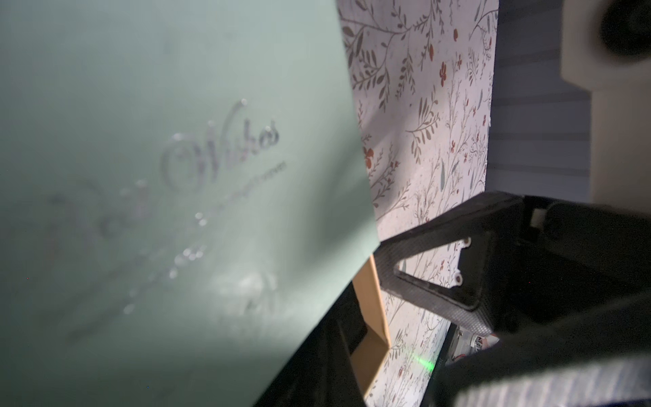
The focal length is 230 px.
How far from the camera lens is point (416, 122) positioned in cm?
17.2

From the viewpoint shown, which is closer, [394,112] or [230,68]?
[230,68]

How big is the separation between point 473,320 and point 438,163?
0.152 metres

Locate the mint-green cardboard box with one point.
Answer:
(177, 177)

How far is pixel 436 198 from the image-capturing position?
0.233 metres

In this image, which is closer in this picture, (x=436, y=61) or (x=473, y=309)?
(x=473, y=309)

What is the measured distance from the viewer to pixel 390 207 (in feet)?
0.533

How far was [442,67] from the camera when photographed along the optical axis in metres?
0.190

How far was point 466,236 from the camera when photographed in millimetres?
95

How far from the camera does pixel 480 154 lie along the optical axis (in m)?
0.349

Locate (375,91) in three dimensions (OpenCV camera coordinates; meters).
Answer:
(0.028, -0.058, 0.127)

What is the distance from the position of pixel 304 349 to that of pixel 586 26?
127mm

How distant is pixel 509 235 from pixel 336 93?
9.5 centimetres

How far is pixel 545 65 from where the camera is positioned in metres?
0.324

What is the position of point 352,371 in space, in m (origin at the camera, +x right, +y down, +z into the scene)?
(0.008, 0.048, 0.069)

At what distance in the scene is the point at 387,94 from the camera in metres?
0.135

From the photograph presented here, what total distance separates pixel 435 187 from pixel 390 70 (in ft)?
0.423

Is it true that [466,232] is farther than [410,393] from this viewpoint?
No
